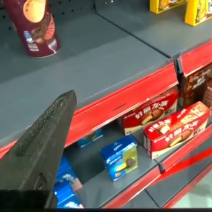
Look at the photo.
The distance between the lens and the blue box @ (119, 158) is 53 cm.
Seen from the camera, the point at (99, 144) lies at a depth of 67 cm.
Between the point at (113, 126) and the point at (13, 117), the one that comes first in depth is the point at (13, 117).
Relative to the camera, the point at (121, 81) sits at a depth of 30 cm.
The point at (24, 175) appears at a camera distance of 7 cm.
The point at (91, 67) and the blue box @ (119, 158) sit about 29 cm from each other.
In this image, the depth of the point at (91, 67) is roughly 33 cm.
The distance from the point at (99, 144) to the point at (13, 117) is 43 cm.
